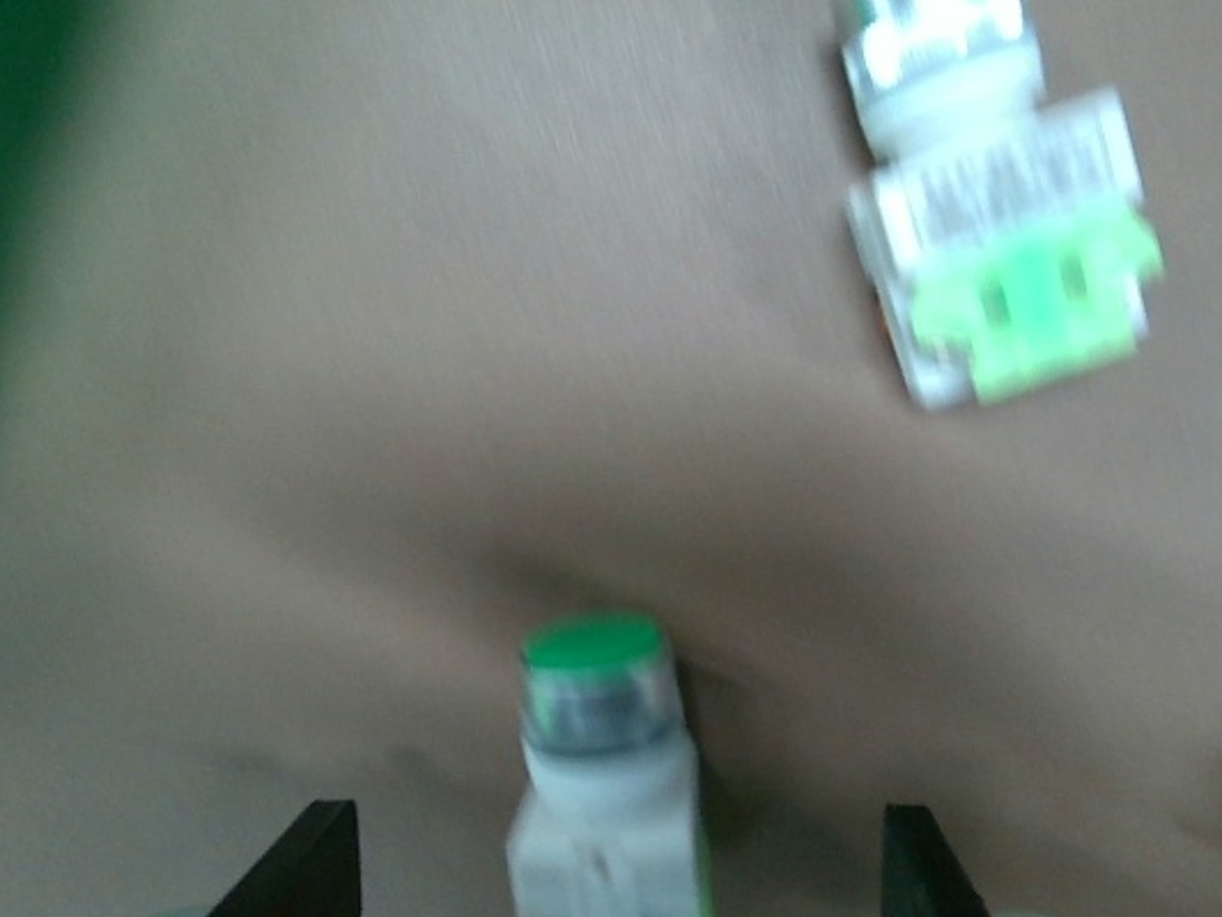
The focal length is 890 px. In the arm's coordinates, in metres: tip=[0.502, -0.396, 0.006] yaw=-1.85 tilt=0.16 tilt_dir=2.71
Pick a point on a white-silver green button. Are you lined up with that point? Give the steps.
White-silver green button: pixel (605, 812)
Going straight down, the gripper lands at: (624, 824)
Gap right in the picture ≈ -0.001 m
Gap up in the picture ≈ 0.012 m
Picture right, in the arm's axes = (cos(yaw), sin(yaw)) = (cos(-1.85), sin(-1.85)) = (-0.276, -0.961)
Picture up, in the arm's axes = (-sin(yaw), cos(yaw)) = (0.961, -0.276)
Move = gap right × picture right + gap up × picture up = -0.001 × (-0.276, -0.961) + 0.012 × (0.961, -0.276) = (0.012, -0.002) m
Target = tip + move = (0.502, -0.396) + (0.012, -0.002) = (0.514, -0.398) m
Length of the move = √(0.012² + (-0.002)²) = 0.012 m
Lined up (within 0.02 m)? 0.012 < 0.02, so yes
